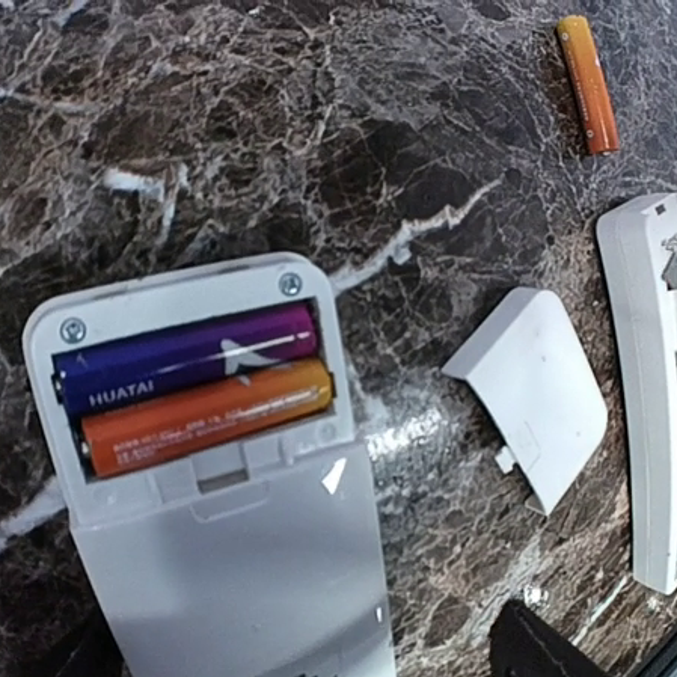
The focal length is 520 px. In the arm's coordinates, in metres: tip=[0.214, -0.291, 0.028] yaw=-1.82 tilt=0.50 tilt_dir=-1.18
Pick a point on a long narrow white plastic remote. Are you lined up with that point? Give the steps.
Long narrow white plastic remote: pixel (662, 327)
Where the gripper would land: (308, 637)
Gap right in the image ≈ 0.110 m
Gap up in the image ≈ 0.058 m
Image right, in the arm's axes = (cos(yaw), sin(yaw)) = (cos(-1.82), sin(-1.82)) = (-0.247, -0.969)
Image up, in the arm's axes = (-sin(yaw), cos(yaw)) = (0.969, -0.247)
Move = gap right × image right + gap up × image up = 0.110 × (-0.247, -0.969) + 0.058 × (0.969, -0.247) = (0.029, -0.121) m
Goal = tip + move = (0.214, -0.291) + (0.029, -0.121) = (0.243, -0.412) m
Distance to move = √(0.029² + (-0.121)²) = 0.124 m
Lined up (within 0.02 m)? 0.124 ≥ 0.02, so no
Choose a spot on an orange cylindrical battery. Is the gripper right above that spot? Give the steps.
Orange cylindrical battery: pixel (166, 428)
Where the gripper would land: (308, 637)
Gap right in the image ≈ -0.023 m
Gap up in the image ≈ 0.046 m
Image right, in the arm's axes = (cos(yaw), sin(yaw)) = (cos(-1.82), sin(-1.82)) = (-0.247, -0.969)
Image up, in the arm's axes = (-sin(yaw), cos(yaw)) = (0.969, -0.247)
Move = gap right × image right + gap up × image up = -0.023 × (-0.247, -0.969) + 0.046 × (0.969, -0.247) = (0.050, 0.011) m
Goal = tip + move = (0.214, -0.291) + (0.050, 0.011) = (0.264, -0.280) m
Distance to move = √(0.050² + 0.011²) = 0.051 m
Lined up (within 0.02 m)? 0.051 ≥ 0.02, so no
